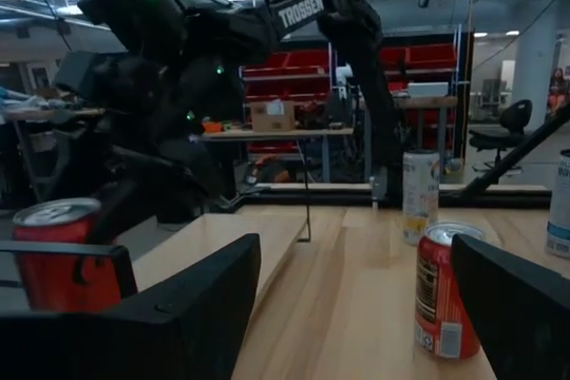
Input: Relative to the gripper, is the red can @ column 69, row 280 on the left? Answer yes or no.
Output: yes
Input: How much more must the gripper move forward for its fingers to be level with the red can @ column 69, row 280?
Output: ~4.9 in
